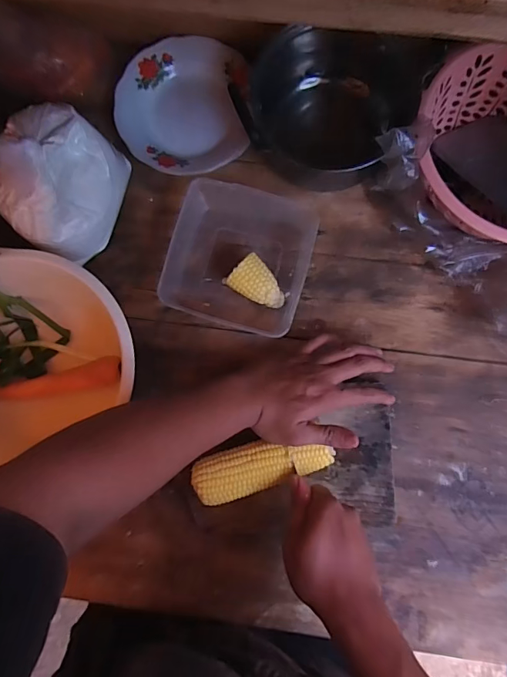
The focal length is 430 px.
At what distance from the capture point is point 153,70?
0.54m

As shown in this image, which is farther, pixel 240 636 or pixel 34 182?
pixel 240 636

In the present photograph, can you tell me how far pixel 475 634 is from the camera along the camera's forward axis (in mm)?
480

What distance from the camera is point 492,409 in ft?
1.69

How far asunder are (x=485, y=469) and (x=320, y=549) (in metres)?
0.24

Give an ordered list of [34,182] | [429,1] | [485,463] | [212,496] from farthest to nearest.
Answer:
[485,463], [212,496], [34,182], [429,1]

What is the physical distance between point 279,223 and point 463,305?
245mm

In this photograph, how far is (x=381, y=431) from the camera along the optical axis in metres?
0.50

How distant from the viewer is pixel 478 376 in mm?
518

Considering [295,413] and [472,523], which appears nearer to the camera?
[295,413]

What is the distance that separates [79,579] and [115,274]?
354 mm

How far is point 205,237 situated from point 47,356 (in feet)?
0.79

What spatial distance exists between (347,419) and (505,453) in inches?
7.37

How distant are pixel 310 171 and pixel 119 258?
26.2 centimetres

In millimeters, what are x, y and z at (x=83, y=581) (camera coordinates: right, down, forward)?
(-191, 272, 487)

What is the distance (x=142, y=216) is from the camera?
54.9cm

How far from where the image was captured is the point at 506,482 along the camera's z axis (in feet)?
1.64

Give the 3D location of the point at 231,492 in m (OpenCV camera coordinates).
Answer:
(-0.023, 0.161, 0.453)

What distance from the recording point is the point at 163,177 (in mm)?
551

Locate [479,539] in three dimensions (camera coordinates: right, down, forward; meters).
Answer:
(0.258, 0.229, 0.495)

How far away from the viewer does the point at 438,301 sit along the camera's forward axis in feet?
1.75

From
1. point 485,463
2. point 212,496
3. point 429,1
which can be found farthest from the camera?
point 485,463
